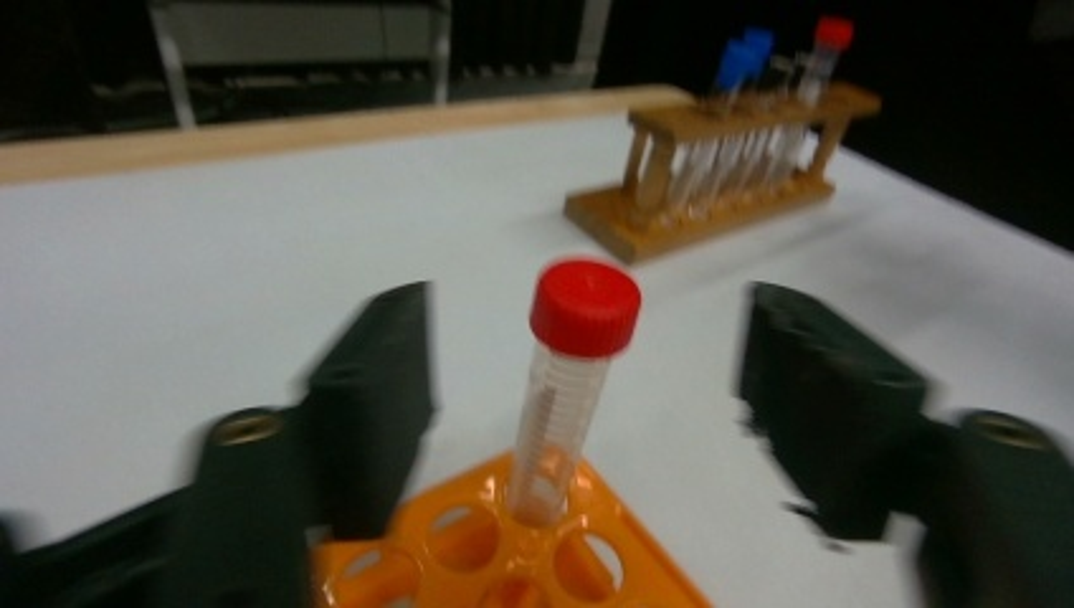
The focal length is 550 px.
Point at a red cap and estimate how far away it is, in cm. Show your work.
Position in the image: (586, 297)
Edges: (536, 296), (634, 321)
Span in pixels = √((634 − 536)² + (321 − 296)²) = 101 px
Physical span ≈ 1.9 cm
Depth = focal length × physical span / span in pixels = 550 × 1.9 / 101 = 10.3 cm
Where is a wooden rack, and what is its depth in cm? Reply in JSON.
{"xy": [642, 224], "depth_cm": 33.0}
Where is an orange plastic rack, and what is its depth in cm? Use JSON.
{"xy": [459, 558], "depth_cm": 13.8}
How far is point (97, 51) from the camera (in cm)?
162.4
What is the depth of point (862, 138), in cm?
96.0
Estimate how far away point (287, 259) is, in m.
0.284
